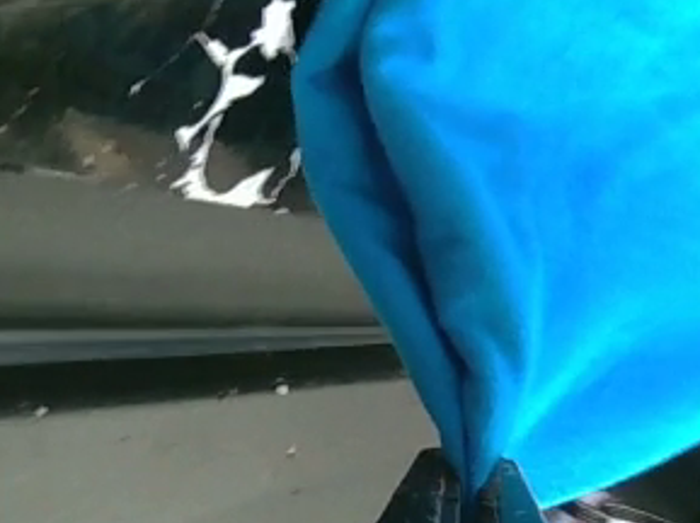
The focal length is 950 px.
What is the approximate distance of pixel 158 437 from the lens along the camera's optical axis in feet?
0.626

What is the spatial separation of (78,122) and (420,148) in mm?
48

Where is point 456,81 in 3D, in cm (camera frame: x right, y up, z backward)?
(1.8, 2.9, -15.9)

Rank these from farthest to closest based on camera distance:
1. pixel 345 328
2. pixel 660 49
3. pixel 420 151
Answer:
pixel 345 328 → pixel 660 49 → pixel 420 151

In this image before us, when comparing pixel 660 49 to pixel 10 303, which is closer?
pixel 10 303

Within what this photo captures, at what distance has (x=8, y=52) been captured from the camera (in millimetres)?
122

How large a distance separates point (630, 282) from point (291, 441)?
3.52 inches

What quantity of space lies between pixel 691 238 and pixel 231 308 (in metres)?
0.116

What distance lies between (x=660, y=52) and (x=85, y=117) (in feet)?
0.400

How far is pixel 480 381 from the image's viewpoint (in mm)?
139

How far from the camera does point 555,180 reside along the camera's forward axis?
0.188m

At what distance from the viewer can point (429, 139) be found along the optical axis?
5.81 inches

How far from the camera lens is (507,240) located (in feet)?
0.510

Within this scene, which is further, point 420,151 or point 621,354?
point 621,354

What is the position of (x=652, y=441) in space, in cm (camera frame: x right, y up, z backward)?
(7.4, -4.4, -22.2)

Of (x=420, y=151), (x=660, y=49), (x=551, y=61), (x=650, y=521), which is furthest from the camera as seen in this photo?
(x=650, y=521)

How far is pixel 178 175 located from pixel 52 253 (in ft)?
0.072

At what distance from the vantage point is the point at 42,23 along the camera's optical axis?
0.123 metres

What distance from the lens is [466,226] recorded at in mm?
146

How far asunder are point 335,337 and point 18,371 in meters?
0.081

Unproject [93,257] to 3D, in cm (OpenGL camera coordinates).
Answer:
(-3.9, 0.0, -15.3)

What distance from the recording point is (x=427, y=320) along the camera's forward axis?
0.144m

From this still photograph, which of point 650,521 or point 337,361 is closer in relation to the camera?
point 337,361
